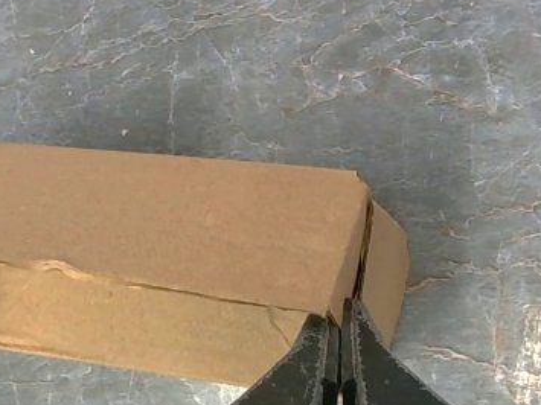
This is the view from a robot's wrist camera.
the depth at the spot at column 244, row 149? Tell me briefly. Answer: The distance from the camera to the spot at column 244, row 149 is 10.3 in.
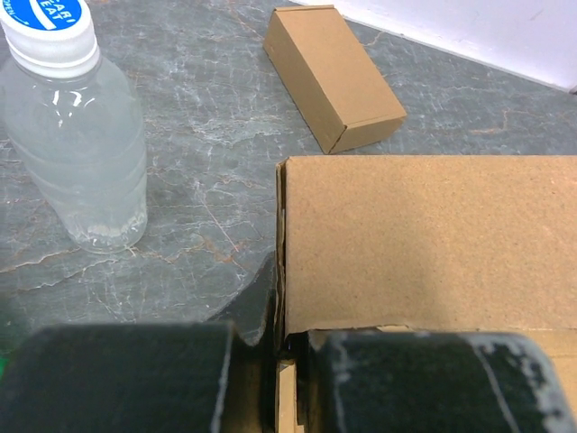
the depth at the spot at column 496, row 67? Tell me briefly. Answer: The distance from the camera to the spot at column 496, row 67 is 24.3 in.
